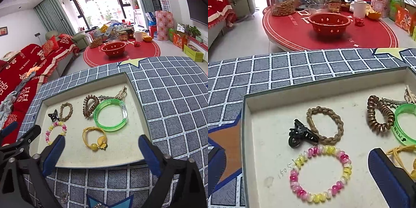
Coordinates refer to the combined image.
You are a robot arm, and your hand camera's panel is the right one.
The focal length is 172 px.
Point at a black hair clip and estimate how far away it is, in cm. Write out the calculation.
Position in the image: (299, 133)
Edges: (292, 147), (308, 128)
Span in pixels = √((308 − 292)² + (147 − 128)²) = 25 px
True span ≈ 3.1 cm
Depth = focal length × true span ÷ span in pixels = 172 × 3.1 ÷ 25 = 21.3 cm
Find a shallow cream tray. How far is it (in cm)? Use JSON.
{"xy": [246, 160], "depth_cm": 18.0}
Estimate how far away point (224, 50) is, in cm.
160.9
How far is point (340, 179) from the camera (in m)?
0.171
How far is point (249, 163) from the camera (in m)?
0.183
